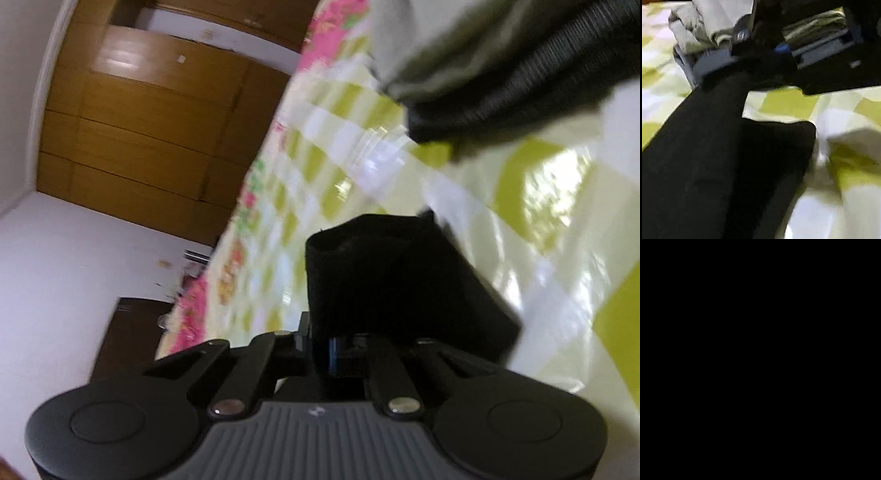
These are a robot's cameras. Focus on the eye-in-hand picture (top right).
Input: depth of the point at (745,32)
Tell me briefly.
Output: Roughly 176 millimeters.
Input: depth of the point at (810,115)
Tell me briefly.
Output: Roughly 320 millimeters.
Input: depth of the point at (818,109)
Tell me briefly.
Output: Roughly 320 millimeters.
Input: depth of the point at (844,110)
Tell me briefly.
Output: Roughly 297 millimeters.
